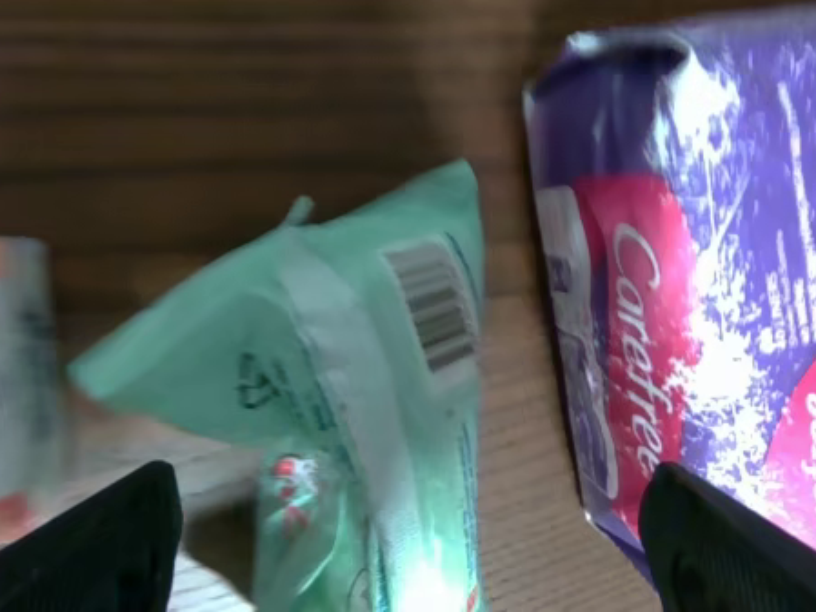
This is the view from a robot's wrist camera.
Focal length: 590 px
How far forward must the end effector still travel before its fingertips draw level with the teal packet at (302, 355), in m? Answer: 0.011 meters forward.
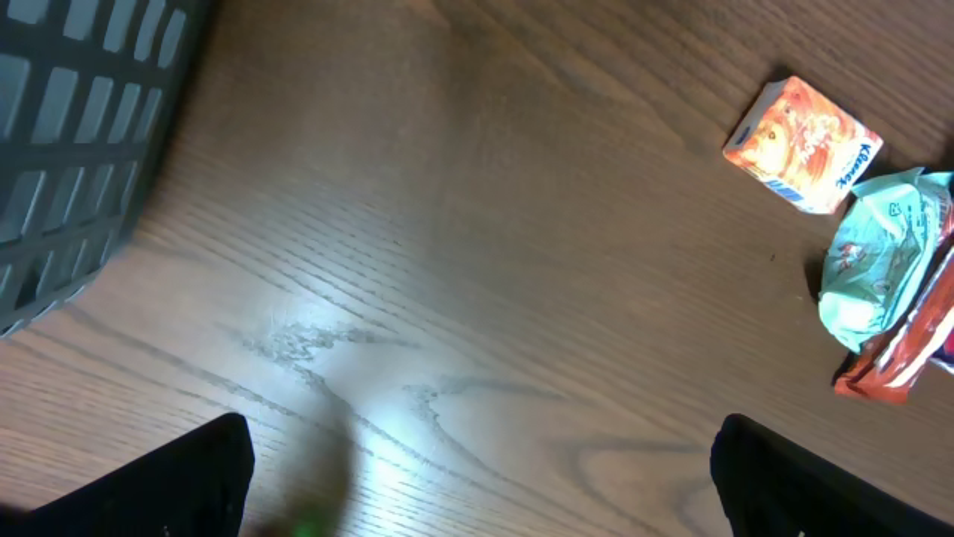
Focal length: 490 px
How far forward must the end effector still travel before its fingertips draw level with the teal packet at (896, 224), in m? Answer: 0.205 meters forward.
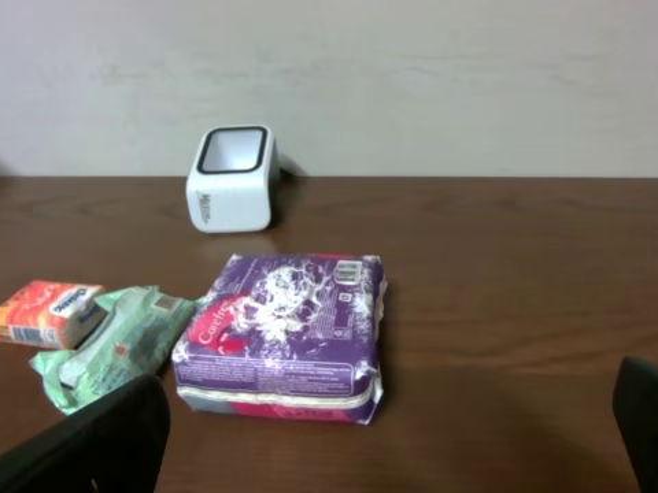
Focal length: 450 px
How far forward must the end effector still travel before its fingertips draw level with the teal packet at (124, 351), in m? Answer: 0.163 meters forward.
